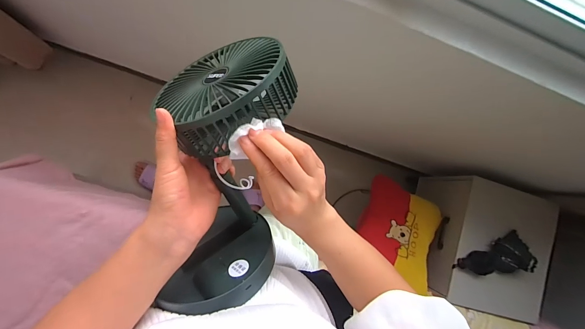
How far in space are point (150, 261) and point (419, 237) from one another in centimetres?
100.1

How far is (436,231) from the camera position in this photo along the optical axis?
112.4 centimetres

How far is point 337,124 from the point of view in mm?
1338

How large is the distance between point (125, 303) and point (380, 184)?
3.158 ft

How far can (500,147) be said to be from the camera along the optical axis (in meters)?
1.086

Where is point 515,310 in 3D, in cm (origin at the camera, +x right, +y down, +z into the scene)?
(84.7, 55.3, 109.2)

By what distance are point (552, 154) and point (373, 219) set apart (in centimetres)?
67.0

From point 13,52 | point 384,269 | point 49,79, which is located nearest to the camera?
point 384,269

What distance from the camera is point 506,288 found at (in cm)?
107.2

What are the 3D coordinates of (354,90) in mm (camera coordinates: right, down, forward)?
(271, -323, 1258)

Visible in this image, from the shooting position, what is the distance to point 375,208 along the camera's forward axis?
1.088 metres

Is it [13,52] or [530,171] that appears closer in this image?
[13,52]

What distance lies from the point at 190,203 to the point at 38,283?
733mm

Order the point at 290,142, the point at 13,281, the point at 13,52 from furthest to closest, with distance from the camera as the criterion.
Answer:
1. the point at 13,52
2. the point at 13,281
3. the point at 290,142

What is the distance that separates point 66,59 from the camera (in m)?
1.154

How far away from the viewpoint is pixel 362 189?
141.6 centimetres

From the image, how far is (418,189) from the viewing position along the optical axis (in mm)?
1370

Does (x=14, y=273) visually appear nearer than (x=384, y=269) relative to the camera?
No

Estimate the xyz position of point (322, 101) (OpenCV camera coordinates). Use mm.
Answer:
(141, -294, 1346)

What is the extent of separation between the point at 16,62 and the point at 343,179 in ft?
4.585

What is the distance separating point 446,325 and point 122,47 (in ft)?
4.753

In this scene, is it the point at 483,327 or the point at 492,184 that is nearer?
the point at 483,327

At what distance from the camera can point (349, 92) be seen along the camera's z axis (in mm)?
1274
